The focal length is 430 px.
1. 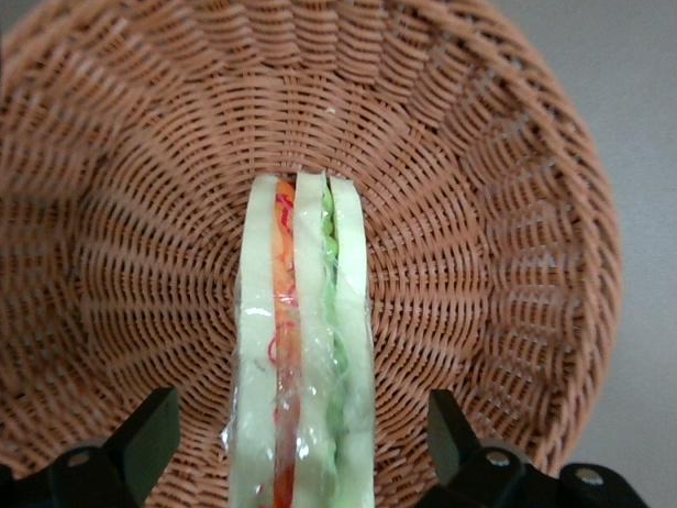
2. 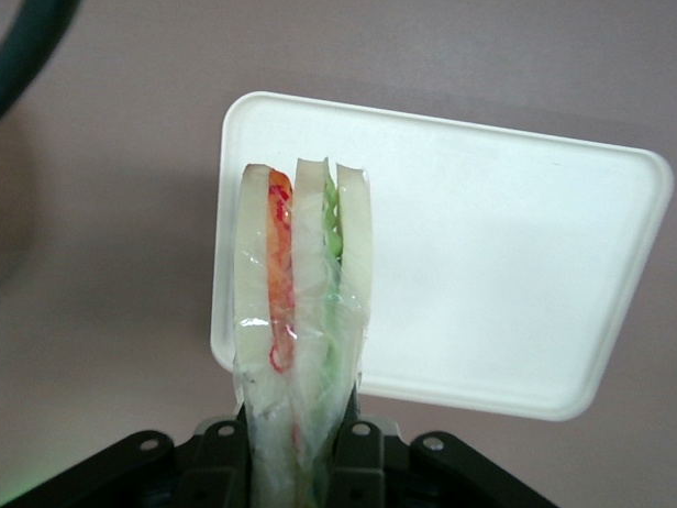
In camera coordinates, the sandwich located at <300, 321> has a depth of 14 cm.
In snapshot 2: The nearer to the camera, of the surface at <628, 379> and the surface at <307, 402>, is the surface at <307, 402>.
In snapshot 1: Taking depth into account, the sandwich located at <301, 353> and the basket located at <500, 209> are 12 cm apart.
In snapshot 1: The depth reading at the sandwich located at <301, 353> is 15 cm.
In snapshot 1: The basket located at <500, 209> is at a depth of 20 cm.
